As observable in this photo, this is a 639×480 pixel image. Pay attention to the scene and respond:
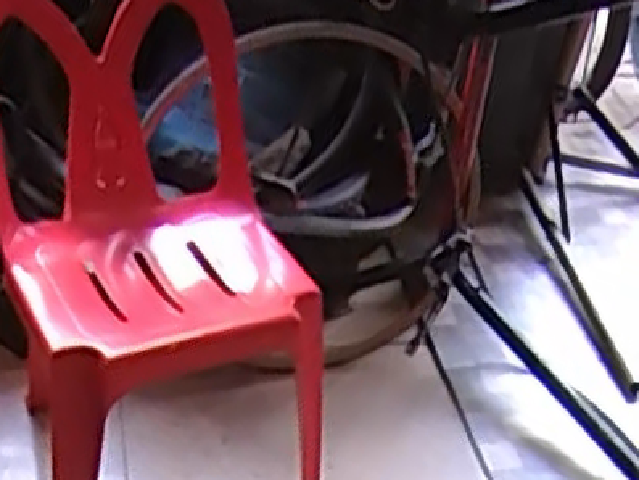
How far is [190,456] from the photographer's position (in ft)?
6.55

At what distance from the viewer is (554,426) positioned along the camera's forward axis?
2037 millimetres

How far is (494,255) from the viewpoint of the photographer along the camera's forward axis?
2.49 meters

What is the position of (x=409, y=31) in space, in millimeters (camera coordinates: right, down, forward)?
(144, -333, 1842)

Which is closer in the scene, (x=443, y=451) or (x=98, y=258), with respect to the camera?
(x=98, y=258)

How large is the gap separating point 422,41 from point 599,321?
77.4 cm

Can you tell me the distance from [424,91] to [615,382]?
26.48 inches

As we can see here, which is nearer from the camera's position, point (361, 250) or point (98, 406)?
point (98, 406)

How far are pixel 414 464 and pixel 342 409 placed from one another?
16.7 centimetres

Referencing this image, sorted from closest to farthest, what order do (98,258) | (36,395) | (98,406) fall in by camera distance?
(98,406), (98,258), (36,395)

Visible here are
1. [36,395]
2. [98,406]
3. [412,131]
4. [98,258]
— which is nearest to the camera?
[98,406]

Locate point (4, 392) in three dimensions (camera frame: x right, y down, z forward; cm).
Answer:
(-52.9, 25.7, 200.0)

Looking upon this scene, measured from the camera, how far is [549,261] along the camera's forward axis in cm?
240.3

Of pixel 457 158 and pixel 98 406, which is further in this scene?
pixel 457 158

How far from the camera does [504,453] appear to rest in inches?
78.24

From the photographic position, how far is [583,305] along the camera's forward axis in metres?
2.34

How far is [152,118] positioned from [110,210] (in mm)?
346

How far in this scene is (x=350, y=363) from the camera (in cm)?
215.1

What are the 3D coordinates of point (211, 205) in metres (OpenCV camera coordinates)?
(-0.167, -0.054, 1.824)

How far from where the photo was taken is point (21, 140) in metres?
2.03

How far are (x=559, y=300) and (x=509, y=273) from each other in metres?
0.14

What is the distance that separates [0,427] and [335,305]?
67.0cm

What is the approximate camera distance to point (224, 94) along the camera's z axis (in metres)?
1.81
